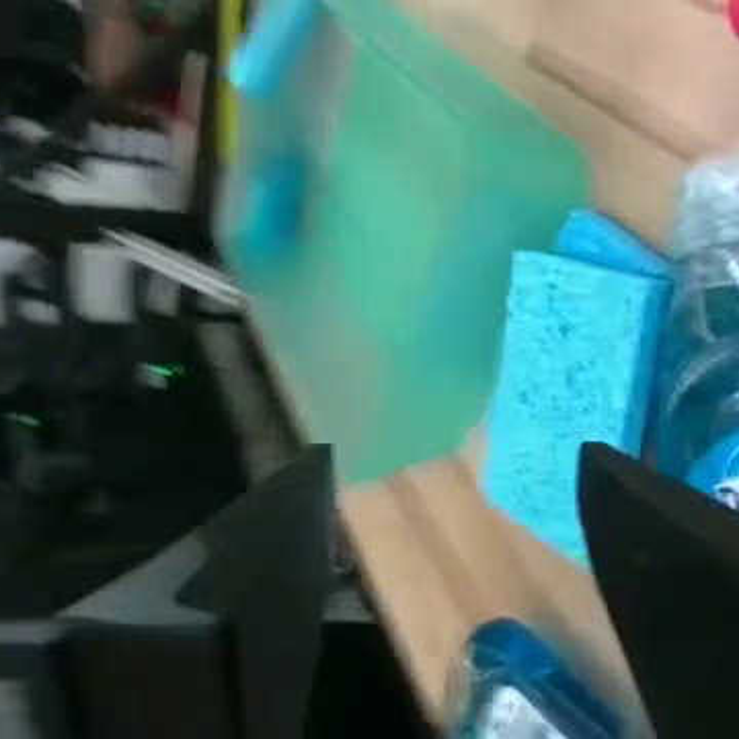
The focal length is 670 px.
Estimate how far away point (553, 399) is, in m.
0.233
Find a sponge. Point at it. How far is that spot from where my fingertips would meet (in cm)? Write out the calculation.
Where the fingertips would meet: at (470, 477), depth ≈ 10.9 cm
Sponge: at (571, 391), depth ≈ 22.6 cm
Forward = object depth - fingertip depth = 22.6 - 10.9 = 11.7 cm
Right of the fingertips ≈ 4.5 cm
Down from the fingertips ≈ -0.9 cm
Total distance = sqrt(forward^2 + right^2 + down^2) = sqrt(11.7^2 + 4.5^2 + (-0.9)^2) = 12.6 cm
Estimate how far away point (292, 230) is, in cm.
51.7
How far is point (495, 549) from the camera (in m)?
0.317
